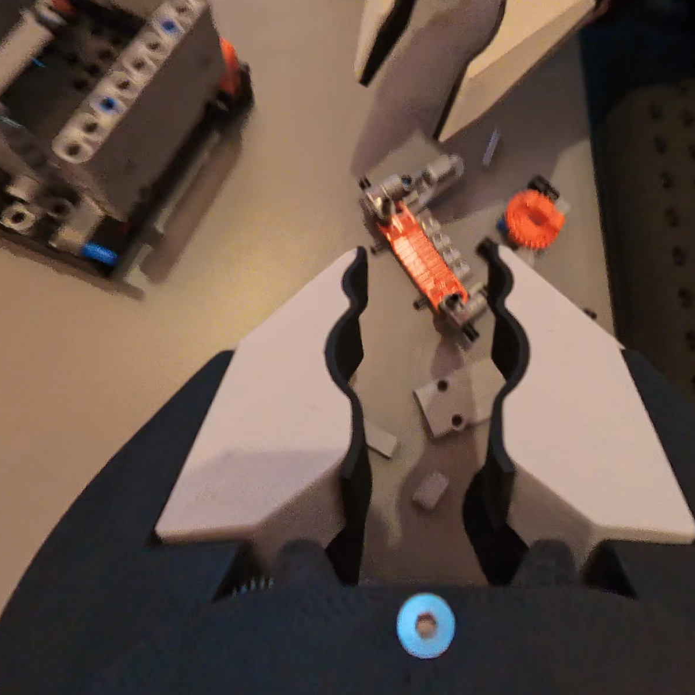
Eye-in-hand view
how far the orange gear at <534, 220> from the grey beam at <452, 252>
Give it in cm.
4.7

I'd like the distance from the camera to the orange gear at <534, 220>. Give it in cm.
21.3

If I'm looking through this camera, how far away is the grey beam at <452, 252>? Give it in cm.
20.8

